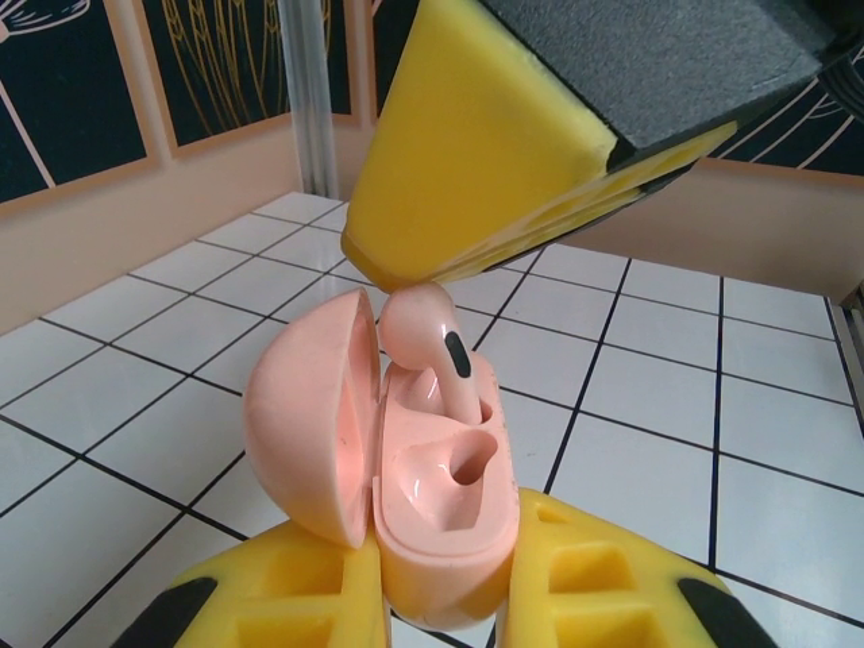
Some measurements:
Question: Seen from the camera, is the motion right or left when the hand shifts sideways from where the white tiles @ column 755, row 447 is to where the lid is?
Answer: left

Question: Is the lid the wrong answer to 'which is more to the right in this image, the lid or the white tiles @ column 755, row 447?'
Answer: yes

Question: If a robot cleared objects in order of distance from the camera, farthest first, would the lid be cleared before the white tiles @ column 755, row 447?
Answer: no

